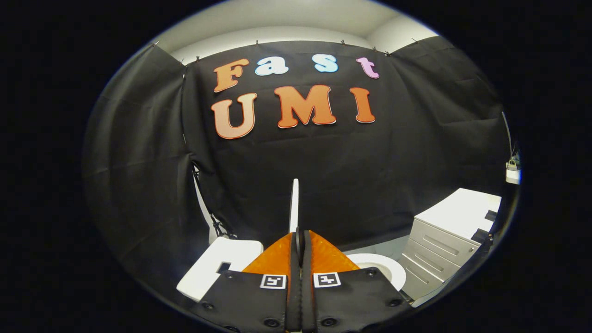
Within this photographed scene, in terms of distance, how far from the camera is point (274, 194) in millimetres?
1097

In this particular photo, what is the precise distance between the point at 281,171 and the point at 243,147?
335 mm

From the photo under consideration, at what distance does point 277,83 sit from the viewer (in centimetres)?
92.5

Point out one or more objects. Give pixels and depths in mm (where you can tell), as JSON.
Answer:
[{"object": "white toilet seat", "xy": [386, 268], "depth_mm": 429}, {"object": "drawer cabinet", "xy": [444, 245]}, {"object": "toilet lid", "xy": [294, 203]}, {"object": "tank", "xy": [218, 263], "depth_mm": 321}]

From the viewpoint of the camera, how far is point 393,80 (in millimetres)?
968

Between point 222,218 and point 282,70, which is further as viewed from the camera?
point 222,218

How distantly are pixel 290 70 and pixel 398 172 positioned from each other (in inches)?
50.94

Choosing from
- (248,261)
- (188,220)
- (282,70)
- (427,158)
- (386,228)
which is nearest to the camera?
(248,261)

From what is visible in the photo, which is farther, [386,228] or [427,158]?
[386,228]

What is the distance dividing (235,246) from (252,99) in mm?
1032

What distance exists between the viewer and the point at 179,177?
0.824 meters

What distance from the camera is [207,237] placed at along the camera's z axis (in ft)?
3.329

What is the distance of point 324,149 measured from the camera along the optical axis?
1023mm

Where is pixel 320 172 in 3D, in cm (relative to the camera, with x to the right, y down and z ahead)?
(14.3, -0.4, 105.6)

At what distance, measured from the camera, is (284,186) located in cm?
107.5

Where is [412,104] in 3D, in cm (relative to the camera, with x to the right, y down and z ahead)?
(104.2, -73.0, 97.5)

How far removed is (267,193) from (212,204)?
54.1 cm

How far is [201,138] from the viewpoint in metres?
1.004
